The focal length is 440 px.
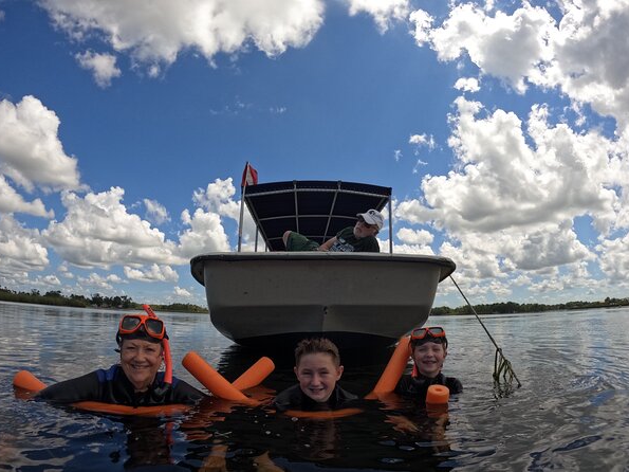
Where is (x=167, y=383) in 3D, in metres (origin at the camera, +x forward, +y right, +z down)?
(3.25, -1.10, 1.11)

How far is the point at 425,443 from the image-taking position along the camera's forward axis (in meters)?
2.47

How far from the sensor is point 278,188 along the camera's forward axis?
782cm

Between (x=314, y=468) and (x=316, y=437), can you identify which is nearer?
(x=314, y=468)

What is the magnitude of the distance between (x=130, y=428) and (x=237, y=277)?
2.83 metres

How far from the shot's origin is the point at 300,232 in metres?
10.2

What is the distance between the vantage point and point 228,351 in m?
8.21

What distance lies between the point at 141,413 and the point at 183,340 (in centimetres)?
772

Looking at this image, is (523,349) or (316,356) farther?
(523,349)

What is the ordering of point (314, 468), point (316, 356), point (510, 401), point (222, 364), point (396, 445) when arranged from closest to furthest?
1. point (314, 468)
2. point (396, 445)
3. point (316, 356)
4. point (510, 401)
5. point (222, 364)

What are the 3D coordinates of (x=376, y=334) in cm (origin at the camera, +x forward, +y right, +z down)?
(595, 85, 135)

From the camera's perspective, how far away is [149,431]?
2571 mm

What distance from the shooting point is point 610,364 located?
5606 millimetres

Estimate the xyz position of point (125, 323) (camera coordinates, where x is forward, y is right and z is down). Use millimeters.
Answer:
(3087, -1351, 624)

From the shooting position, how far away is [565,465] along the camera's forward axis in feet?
6.78

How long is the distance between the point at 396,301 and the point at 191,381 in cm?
265

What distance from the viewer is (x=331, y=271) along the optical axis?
17.2 ft

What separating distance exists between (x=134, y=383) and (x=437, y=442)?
2114 mm

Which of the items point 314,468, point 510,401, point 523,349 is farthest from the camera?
point 523,349

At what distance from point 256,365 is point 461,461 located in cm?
225

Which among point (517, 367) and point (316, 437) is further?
point (517, 367)

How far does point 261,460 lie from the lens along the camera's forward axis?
210 cm

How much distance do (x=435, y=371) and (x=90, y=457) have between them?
9.35 feet
